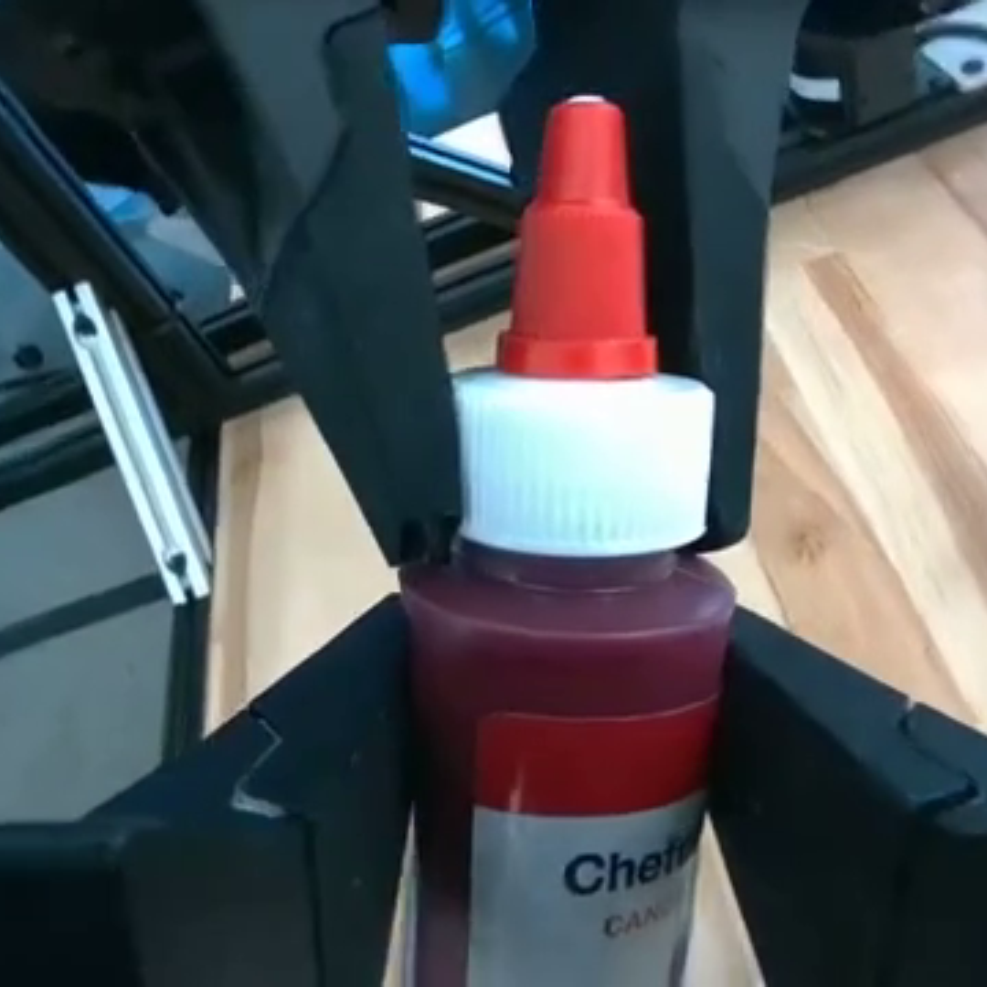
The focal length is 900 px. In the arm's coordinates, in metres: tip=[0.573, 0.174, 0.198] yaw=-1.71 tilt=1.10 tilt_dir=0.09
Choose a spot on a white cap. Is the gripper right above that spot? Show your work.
White cap: pixel (494, 492)
Going straight down, the gripper lands at: (572, 644)
Offset right in the picture: about 0.005 m (measured parallel to the ground, though from here the point appears left of the landing spot)
Offset up in the picture: about -0.003 m
Picture right, in the arm's axes = (cos(yaw), sin(yaw)) = (cos(-1.71), sin(-1.71)) = (-0.139, -0.990)
Picture up, in the arm's axes = (-sin(yaw), cos(yaw)) = (0.990, -0.139)
Move = offset right * picture right + offset up * picture up = 0.005 * (-0.139, -0.990) + (-0.003) * (0.990, -0.139) = (-0.004, -0.005) m
Target = tip + move = (0.573, 0.174) + (-0.004, -0.005) = (0.569, 0.169) m
Length of the move = sqrt((-0.004)^2 + (-0.005)^2) = 0.006 m
Lined up (within 0.02 m)? 0.006 < 0.02, so yes
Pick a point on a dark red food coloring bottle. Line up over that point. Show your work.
Dark red food coloring bottle: pixel (568, 684)
Going straight down, the gripper lands at: (572, 644)
Offset right in the picture: about 0.006 m
Offset up in the picture: about -0.017 m
Picture right, in the arm's axes = (cos(yaw), sin(yaw)) = (cos(-1.71), sin(-1.71)) = (-0.139, -0.990)
Picture up, in the arm's axes = (-sin(yaw), cos(yaw)) = (0.990, -0.139)
Move = offset right * picture right + offset up * picture up = 0.006 * (-0.139, -0.990) + (-0.017) * (0.990, -0.139) = (-0.018, -0.004) m
Target = tip + move = (0.573, 0.174) + (-0.018, -0.004) = (0.555, 0.170) m
Length of the move = sqrt((-0.018)^2 + (-0.004)^2) = 0.018 m
Lined up before the move (within 0.02 m)? 0.018 < 0.02, so yes
